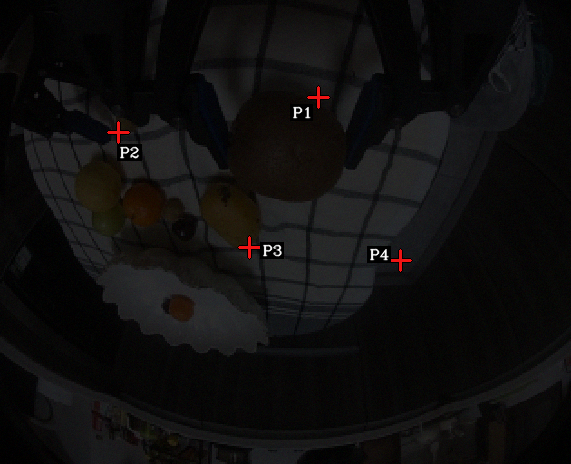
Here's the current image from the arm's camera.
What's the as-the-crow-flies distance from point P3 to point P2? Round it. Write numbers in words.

Twenty centimetres

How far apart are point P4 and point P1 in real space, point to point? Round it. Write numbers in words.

One hundred eight centimetres

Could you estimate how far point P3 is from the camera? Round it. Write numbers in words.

Twenty-six centimetres

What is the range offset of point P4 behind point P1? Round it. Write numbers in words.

Eighty-seven centimetres

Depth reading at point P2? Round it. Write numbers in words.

Sixteen centimetres

